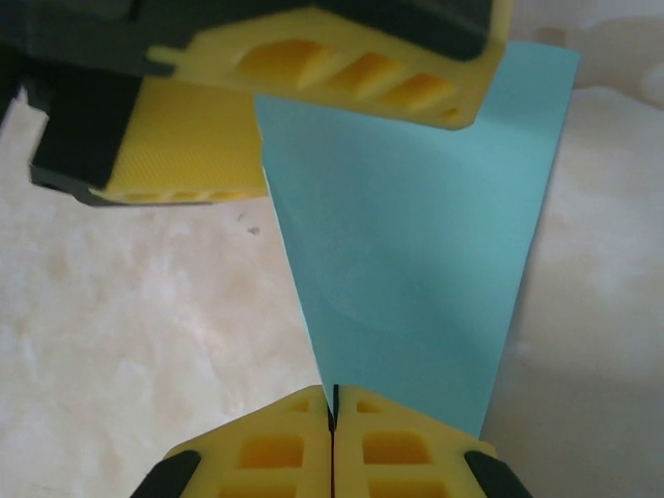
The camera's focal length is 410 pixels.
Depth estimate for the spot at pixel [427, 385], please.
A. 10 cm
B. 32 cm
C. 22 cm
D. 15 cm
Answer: A. 10 cm
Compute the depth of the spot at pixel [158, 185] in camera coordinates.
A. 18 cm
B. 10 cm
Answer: B. 10 cm
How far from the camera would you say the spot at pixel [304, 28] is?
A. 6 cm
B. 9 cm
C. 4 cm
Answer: C. 4 cm
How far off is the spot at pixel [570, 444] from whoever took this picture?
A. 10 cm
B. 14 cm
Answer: A. 10 cm
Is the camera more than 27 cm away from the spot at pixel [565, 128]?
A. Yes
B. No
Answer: B. No
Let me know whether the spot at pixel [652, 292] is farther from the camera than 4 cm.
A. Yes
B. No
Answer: A. Yes
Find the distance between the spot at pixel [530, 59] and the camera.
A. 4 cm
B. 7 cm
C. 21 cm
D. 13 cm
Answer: D. 13 cm
